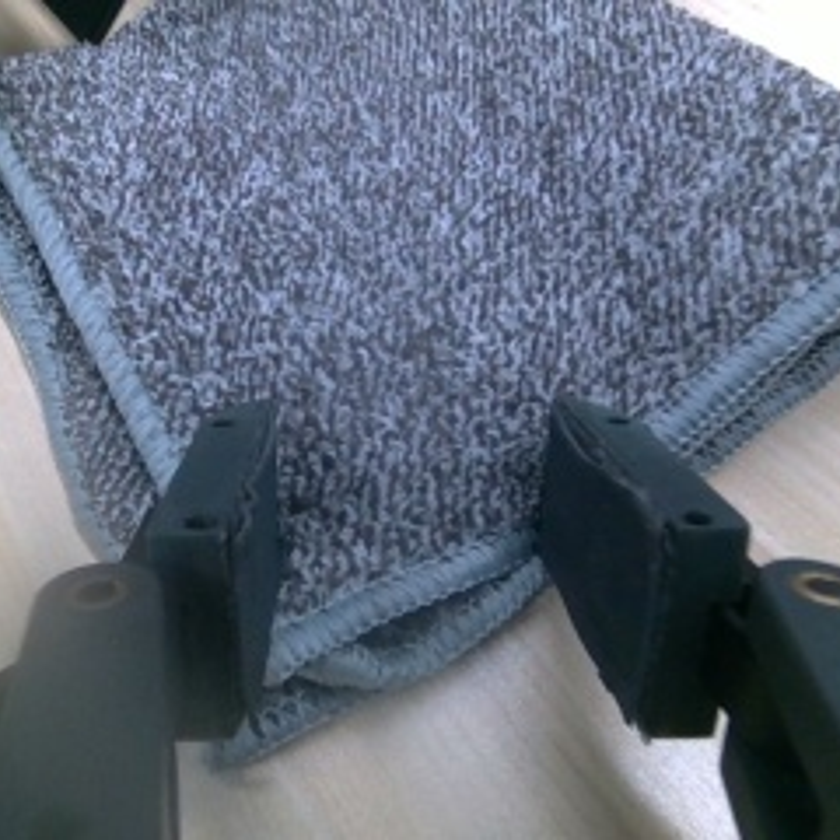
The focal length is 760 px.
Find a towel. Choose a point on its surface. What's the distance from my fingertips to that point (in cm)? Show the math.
Where the fingertips would meet: at (404, 477), depth ≈ 11.2 cm
Towel: at (446, 225), depth ≈ 12.4 cm
Forward = object depth − fingertip depth = 12.4 − 11.2 = 1.2 cm
Right of the fingertips ≈ 0.8 cm
Down from the fingertips ≈ -4.0 cm
Total distance = √(forward² + right² + down²) = √(1.2² + 0.8² + (-4.0)²) = 4.3 cm
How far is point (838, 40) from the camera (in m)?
0.178
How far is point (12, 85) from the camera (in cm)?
15.5
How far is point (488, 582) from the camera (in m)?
0.103
